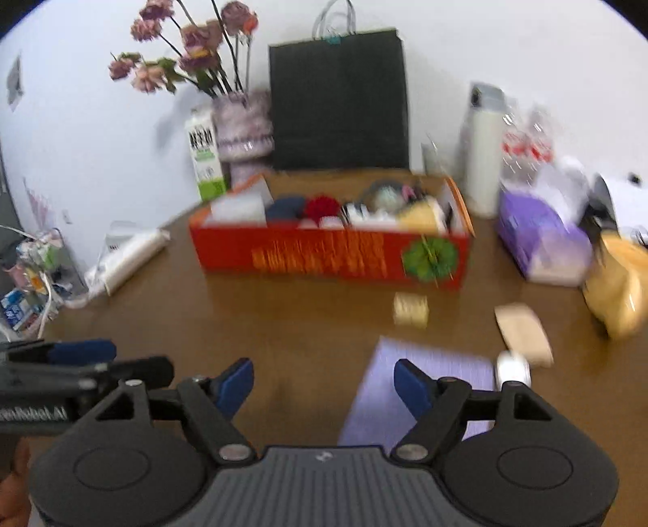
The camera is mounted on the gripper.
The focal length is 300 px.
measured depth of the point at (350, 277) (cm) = 32.4
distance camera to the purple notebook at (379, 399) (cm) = 20.3
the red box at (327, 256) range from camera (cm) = 31.3
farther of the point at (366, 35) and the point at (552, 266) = point at (366, 35)
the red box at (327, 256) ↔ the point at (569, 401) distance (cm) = 27.2
